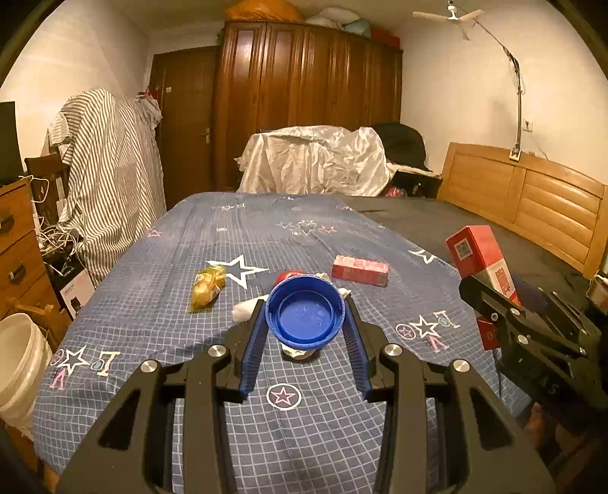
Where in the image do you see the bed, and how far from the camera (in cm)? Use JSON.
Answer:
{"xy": [189, 243], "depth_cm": 57.7}

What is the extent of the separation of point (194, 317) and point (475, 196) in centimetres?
174.0

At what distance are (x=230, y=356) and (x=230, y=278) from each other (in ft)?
1.295

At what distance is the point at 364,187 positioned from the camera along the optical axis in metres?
1.608

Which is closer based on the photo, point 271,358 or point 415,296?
point 271,358

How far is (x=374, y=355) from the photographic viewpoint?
2.78 inches

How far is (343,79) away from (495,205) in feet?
5.717

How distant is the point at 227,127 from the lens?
172.1 cm

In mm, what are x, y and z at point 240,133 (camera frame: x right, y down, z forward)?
(-560, -1041, 1771)

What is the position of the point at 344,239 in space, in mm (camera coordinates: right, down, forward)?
(121, -47, 722)

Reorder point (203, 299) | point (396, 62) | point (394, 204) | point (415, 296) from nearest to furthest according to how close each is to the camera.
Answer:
point (203, 299) → point (415, 296) → point (394, 204) → point (396, 62)

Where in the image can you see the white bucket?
[16, 364]

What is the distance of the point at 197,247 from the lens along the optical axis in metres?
0.557

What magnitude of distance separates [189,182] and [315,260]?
2237mm

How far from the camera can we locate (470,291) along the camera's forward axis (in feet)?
0.459

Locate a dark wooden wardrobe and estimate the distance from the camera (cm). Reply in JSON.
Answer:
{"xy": [307, 106], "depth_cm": 182.0}

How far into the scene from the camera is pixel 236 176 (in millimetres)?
1910

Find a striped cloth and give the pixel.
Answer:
(110, 171)

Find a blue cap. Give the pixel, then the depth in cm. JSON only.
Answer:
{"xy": [304, 312], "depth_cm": 11.3}

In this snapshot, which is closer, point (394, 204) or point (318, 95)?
point (394, 204)

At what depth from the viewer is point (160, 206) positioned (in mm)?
1734

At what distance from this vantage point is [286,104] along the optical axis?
1770 millimetres
